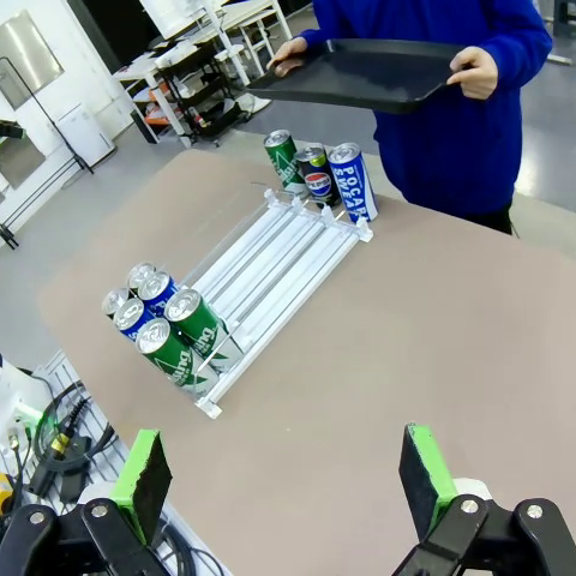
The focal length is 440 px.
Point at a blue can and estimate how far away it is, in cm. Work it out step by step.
Pixel: (133, 315)
Edges: (121, 332), (144, 304)
Size in pixels = √((144 − 121)² + (332 − 304)²) = 36 px
Physical size ≈ 4.9 cm
Distance from the camera = focal length × physical size / size in pixels = 440 × 4.9 / 36 = 59.9 cm
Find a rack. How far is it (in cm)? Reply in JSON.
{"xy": [275, 258], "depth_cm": 72.9}
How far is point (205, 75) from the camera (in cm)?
306.0
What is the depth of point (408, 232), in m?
0.668
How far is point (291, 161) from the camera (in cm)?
74.7
